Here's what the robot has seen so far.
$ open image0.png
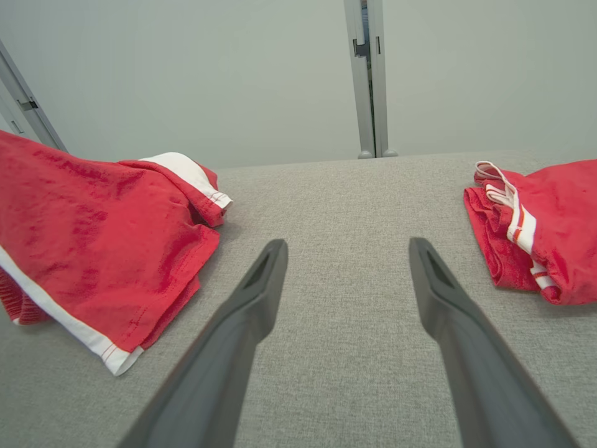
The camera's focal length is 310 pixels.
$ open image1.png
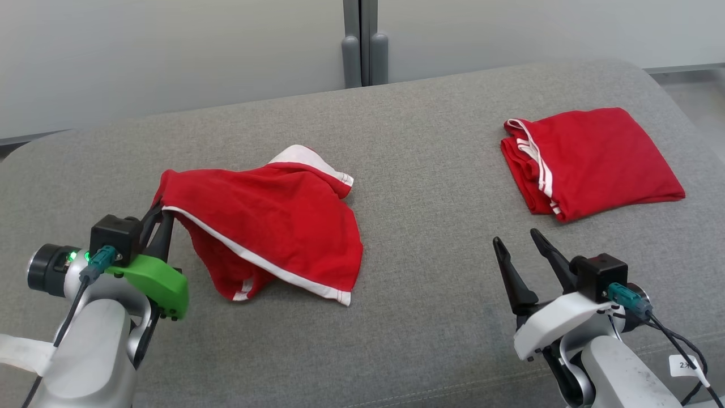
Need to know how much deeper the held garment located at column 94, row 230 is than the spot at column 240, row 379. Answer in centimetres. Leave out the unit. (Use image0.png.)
21.5
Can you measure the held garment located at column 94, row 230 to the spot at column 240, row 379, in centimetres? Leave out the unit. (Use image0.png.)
27.1
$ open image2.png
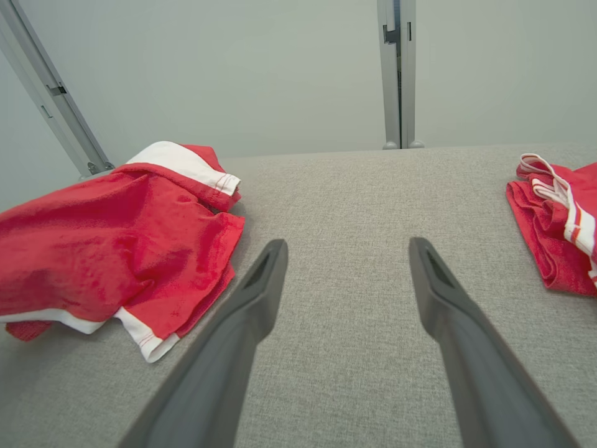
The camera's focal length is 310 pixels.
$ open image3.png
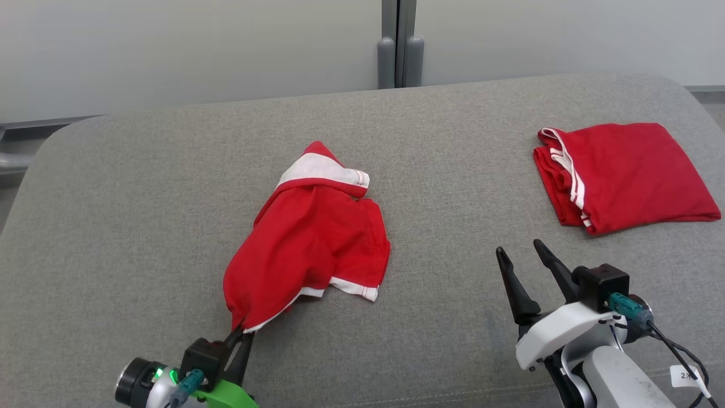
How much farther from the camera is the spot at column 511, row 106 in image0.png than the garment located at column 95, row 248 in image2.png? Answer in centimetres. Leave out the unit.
39.1
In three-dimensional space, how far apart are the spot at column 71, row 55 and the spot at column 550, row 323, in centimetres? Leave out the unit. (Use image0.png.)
117.2
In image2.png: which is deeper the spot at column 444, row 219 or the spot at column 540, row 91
spot at column 540, row 91
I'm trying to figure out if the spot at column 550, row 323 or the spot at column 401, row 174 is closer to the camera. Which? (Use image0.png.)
spot at column 550, row 323
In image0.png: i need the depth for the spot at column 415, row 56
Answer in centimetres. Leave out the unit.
65.7
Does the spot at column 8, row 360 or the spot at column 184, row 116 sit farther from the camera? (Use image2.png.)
spot at column 184, row 116
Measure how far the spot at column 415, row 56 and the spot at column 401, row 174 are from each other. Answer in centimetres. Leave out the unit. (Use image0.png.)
42.8
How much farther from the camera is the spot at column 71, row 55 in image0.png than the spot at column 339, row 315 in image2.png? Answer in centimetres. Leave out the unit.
65.9
